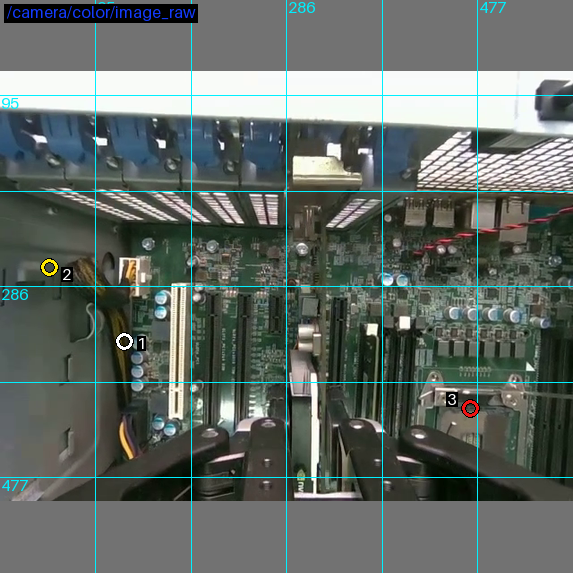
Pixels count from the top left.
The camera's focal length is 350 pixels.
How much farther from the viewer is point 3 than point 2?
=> 3.0 inches
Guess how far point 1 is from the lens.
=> 8.7 inches
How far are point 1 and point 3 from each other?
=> 9.1 inches
